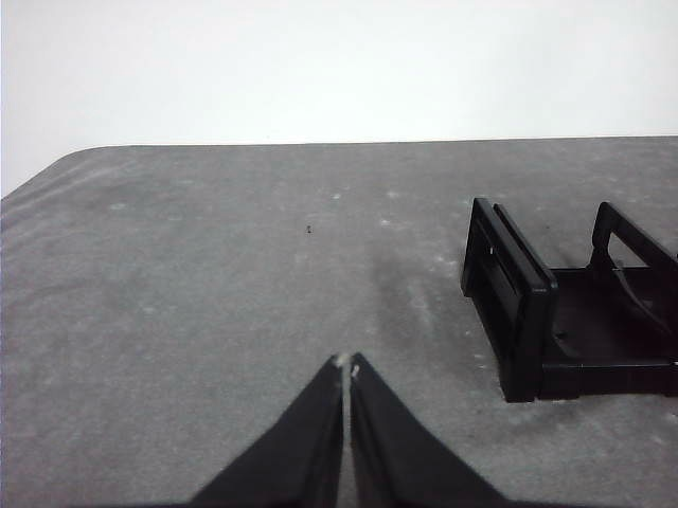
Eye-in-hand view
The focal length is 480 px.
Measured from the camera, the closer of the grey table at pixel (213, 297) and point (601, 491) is point (601, 491).
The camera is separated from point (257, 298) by 37.3 centimeters.
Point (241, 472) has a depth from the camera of 7.4 centimeters.
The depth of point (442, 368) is 30.6 centimeters.
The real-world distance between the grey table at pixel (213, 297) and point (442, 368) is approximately 18.3 centimeters.
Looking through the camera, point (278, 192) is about 56.1 centimeters away.
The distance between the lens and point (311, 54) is 66.3 centimeters.
